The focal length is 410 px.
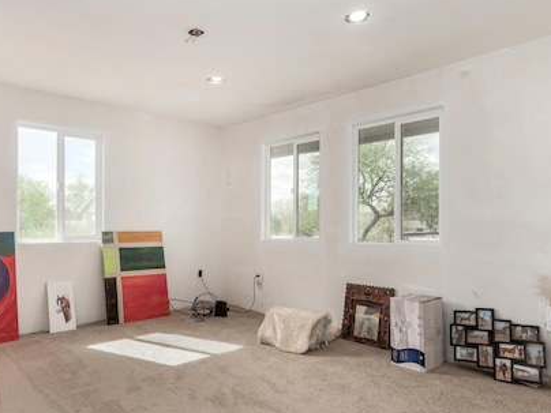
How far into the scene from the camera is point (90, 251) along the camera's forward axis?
180 inches

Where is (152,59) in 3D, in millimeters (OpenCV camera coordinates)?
(-1063, -1255, 3460)

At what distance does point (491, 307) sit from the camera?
362 centimetres

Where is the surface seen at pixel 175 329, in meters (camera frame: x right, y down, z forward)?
(-1.13, 1.37, 4.48)

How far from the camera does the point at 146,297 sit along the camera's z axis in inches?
194

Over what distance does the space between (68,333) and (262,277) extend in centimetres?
243

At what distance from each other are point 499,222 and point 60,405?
353 centimetres

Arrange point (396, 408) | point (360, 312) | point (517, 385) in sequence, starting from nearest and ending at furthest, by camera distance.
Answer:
point (396, 408) < point (517, 385) < point (360, 312)

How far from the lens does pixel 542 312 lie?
3380 mm

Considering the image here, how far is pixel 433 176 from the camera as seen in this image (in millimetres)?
4075

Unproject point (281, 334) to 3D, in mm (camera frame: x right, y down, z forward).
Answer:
(40, 1228, 3975)

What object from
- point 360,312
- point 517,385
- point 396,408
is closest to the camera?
point 396,408

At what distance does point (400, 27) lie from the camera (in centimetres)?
313

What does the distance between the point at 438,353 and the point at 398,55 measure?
8.25 ft

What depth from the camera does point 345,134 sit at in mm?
4620

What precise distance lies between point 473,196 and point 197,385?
272 centimetres

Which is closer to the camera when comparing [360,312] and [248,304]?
[360,312]

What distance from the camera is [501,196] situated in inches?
142

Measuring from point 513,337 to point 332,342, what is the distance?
5.00 ft

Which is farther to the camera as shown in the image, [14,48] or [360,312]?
[360,312]

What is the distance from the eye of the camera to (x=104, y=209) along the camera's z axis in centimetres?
475

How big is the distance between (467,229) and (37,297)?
4222mm

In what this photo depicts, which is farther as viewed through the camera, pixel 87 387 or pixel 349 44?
pixel 349 44
